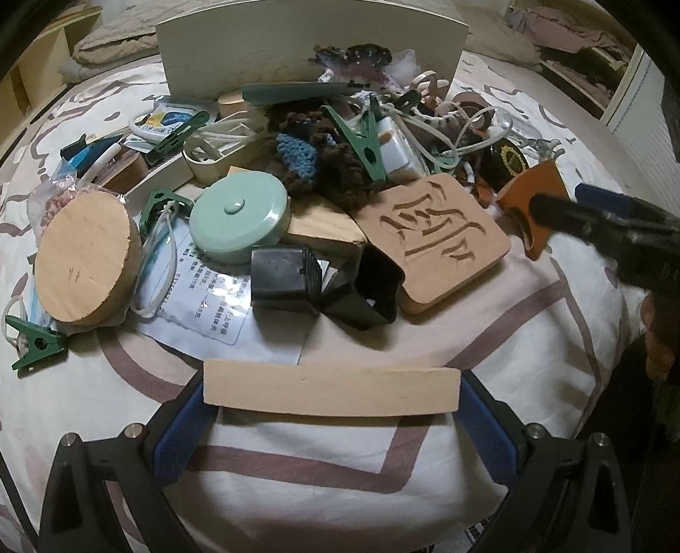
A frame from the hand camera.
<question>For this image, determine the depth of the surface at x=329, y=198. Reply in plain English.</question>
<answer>The surface at x=329, y=198 is at a depth of 0.130 m.</answer>
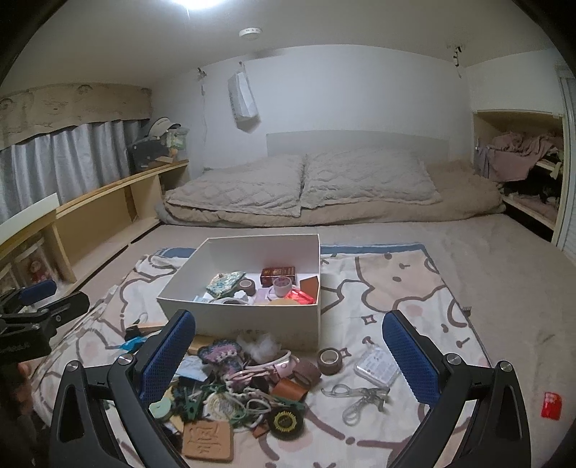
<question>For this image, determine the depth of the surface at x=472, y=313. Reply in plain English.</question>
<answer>The surface at x=472, y=313 is at a depth of 0.360 m.</answer>
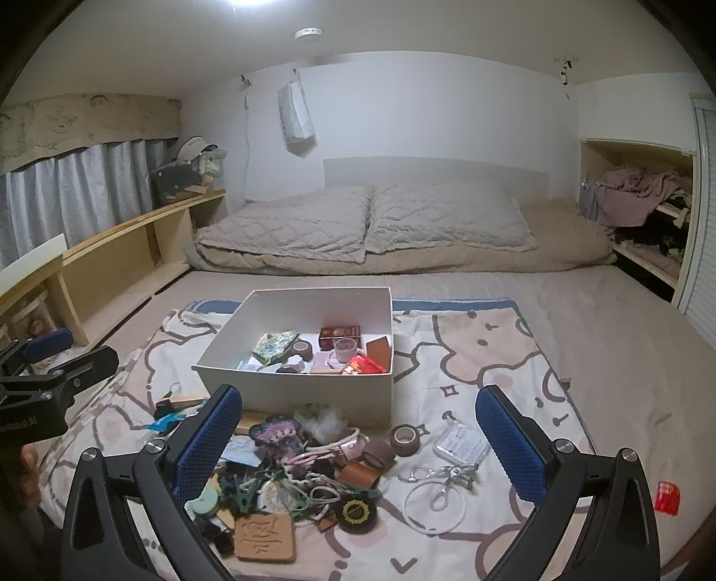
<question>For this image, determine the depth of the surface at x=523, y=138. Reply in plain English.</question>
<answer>The surface at x=523, y=138 is at a depth of 1.001 m.</answer>
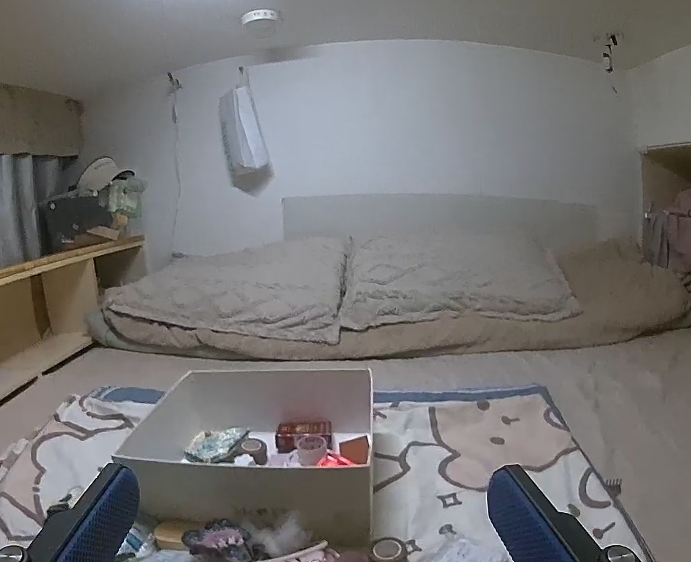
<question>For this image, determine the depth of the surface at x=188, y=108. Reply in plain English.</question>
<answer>The surface at x=188, y=108 is at a depth of 1.364 m.</answer>
